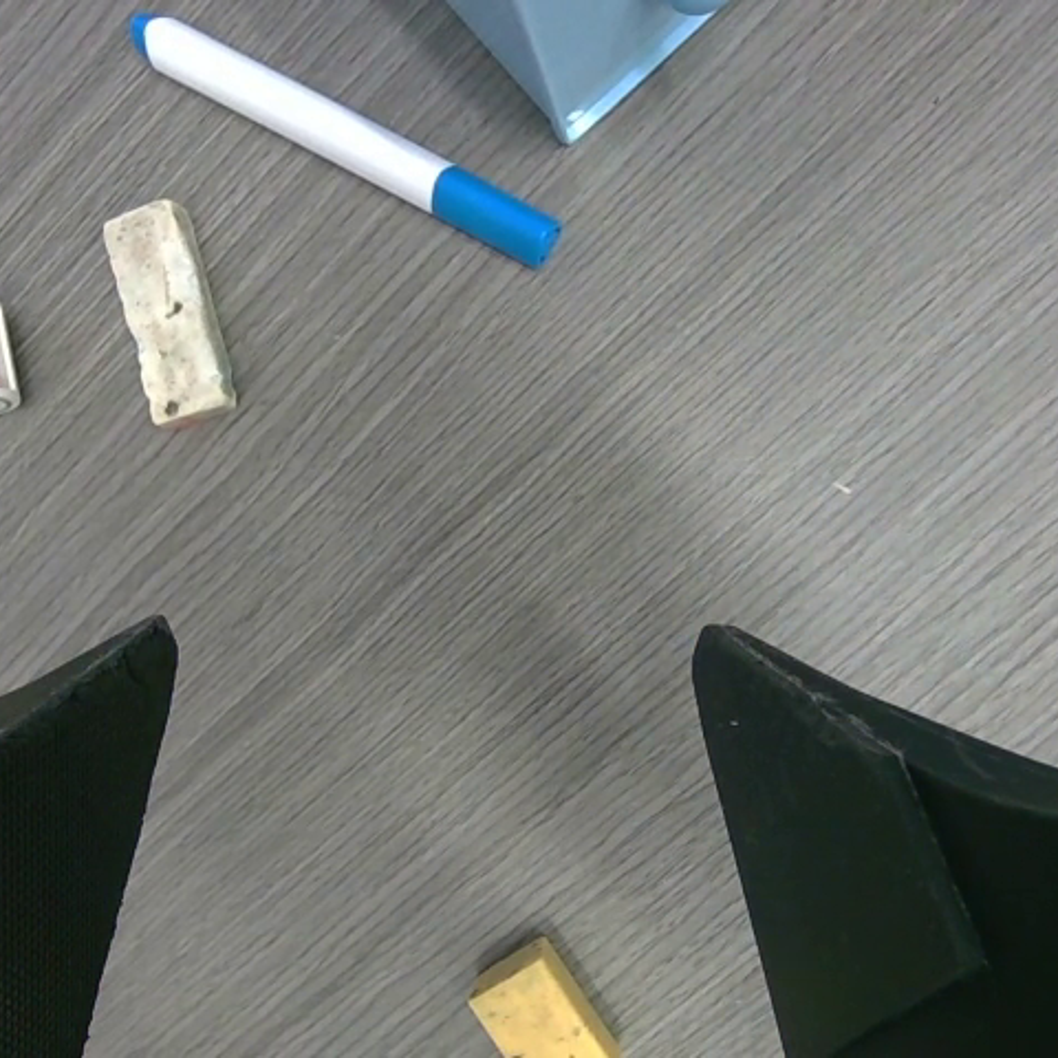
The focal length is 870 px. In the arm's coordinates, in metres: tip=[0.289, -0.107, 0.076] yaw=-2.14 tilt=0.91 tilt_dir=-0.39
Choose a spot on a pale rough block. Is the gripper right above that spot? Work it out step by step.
Pale rough block: at (155, 258)
Going straight down, the gripper lands at: (503, 612)
Error right in the image ~ -0.084 m
Error up in the image ~ 0.088 m
Image right, in the arm's axes = (cos(yaw), sin(yaw)) = (cos(-2.14), sin(-2.14)) = (-0.539, -0.842)
Image up, in the arm's axes = (-sin(yaw), cos(yaw)) = (0.842, -0.539)
Move = error right * image right + error up * image up = -0.084 * (-0.539, -0.842) + 0.088 * (0.842, -0.539) = (0.119, 0.023) m
New position = tip + move = (0.289, -0.107) + (0.119, 0.023) = (0.408, -0.084) m
Distance to move = sqrt(0.119**2 + 0.023**2) = 0.121 m
Lined up (within 0.02 m)? 0.121 >= 0.02, so no
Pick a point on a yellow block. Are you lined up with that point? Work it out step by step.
Yellow block: at (532, 1008)
Going straight down, the gripper lands at: (503, 612)
Error right in the image ~ 0.008 m
Error up in the image ~ -0.091 m
Image right, in the arm's axes = (cos(yaw), sin(yaw)) = (cos(-2.14), sin(-2.14)) = (-0.539, -0.842)
Image up, in the arm's axes = (-sin(yaw), cos(yaw)) = (0.842, -0.539)
Move = error right * image right + error up * image up = 0.008 * (-0.539, -0.842) + (-0.091) * (0.842, -0.539) = (-0.081, 0.042) m
New position = tip + move = (0.289, -0.107) + (-0.081, 0.042) = (0.208, -0.065) m
Distance to move = sqrt((-0.081)**2 + 0.042**2) = 0.091 m
Lined up (within 0.02 m)? 0.091 >= 0.02, so no
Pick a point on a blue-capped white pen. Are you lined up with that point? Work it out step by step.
Blue-capped white pen: at (179, 54)
Going straight down, the gripper lands at: (503, 612)
Error right in the image ~ -0.079 m
Error up in the image ~ 0.140 m
Image right, in the arm's axes = (cos(yaw), sin(yaw)) = (cos(-2.14), sin(-2.14)) = (-0.539, -0.842)
Image up, in the arm's axes = (-sin(yaw), cos(yaw)) = (0.842, -0.539)
Move = error right * image right + error up * image up = -0.079 * (-0.539, -0.842) + 0.140 * (0.842, -0.539) = (0.160, -0.009) m
New position = tip + move = (0.289, -0.107) + (0.160, -0.009) = (0.449, -0.116) m
Distance to move = sqrt(0.160**2 + (-0.009)**2) = 0.160 m
Lined up (within 0.02 m)? 0.160 >= 0.02, so no
